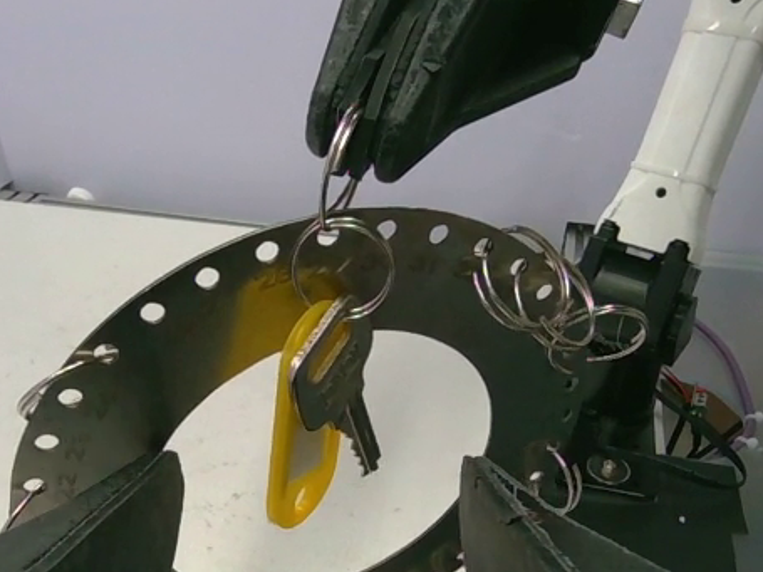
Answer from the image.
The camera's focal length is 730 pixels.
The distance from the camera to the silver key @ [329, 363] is 136 millimetres.
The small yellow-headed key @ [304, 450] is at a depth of 147 millimetres.
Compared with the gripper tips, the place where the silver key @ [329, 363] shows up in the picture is higher.
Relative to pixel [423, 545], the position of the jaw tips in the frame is higher.
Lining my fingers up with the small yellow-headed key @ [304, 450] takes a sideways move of 3 millimetres to the left.
